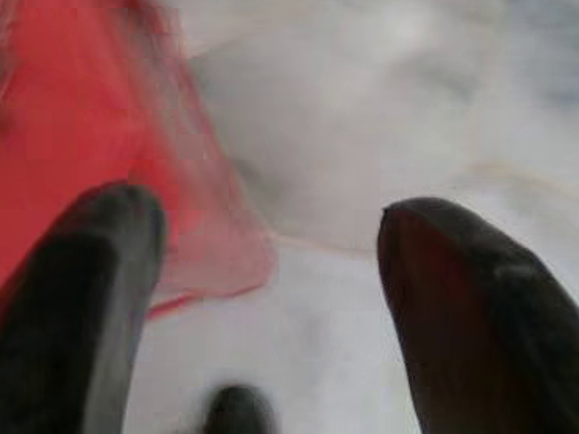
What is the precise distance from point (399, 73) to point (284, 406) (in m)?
0.369

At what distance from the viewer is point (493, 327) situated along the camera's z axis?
0.223ft

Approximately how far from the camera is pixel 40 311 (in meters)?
0.060

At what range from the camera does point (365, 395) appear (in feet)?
2.116

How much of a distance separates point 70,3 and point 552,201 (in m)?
0.582

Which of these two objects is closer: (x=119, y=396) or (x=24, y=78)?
(x=119, y=396)

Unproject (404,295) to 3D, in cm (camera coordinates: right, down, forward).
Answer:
(1.7, 1.2, 9.7)

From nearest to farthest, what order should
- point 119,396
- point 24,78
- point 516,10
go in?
1. point 119,396
2. point 24,78
3. point 516,10

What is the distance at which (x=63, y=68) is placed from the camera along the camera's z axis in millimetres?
211

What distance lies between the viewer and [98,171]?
210 mm

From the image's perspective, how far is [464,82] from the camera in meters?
0.699

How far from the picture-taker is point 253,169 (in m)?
0.659

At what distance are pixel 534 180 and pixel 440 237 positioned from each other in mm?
640

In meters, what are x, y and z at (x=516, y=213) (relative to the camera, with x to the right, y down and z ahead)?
(0.230, -0.004, 0.672)

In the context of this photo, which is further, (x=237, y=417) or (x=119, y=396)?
(x=237, y=417)

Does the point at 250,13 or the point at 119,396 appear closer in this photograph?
the point at 119,396

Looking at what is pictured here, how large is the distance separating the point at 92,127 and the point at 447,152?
52.0 centimetres

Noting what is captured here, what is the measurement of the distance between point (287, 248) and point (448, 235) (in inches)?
22.54

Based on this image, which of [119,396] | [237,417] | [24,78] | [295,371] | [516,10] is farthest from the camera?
[516,10]

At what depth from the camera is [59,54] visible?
0.212 metres

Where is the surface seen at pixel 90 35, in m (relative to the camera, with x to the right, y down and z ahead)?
(-0.070, -0.064, 0.214)

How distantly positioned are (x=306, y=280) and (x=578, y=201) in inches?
11.52

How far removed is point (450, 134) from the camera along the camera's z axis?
2.228 feet
